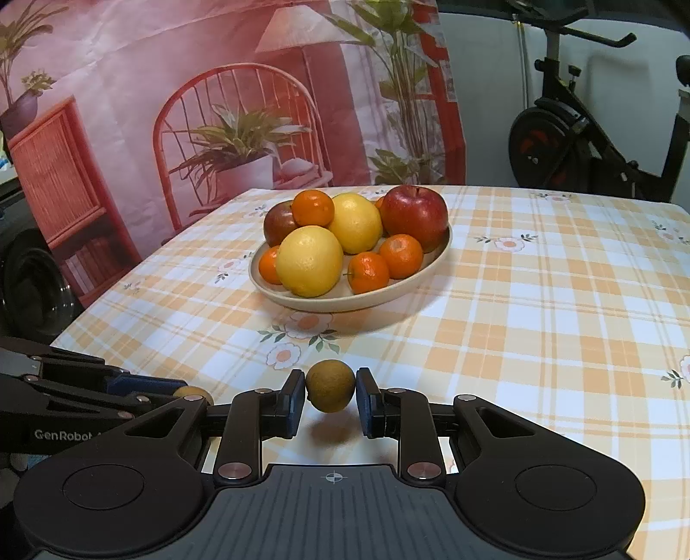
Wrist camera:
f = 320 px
In this image, the depth of pixel (102, 388) is roughly 16.9 cm.
Between pixel (487, 144) and pixel (108, 138), the greater distance from the camera belongs to pixel (487, 144).
Measured from the camera, pixel (406, 435) is 7.2 cm away.
Judging by eye, pixel (199, 175) is 65.8 cm from the camera.
From the viewpoint of this photo, pixel (151, 427) is 7.3 cm away.
The camera is separated from pixel (135, 477) by 4.8 cm.
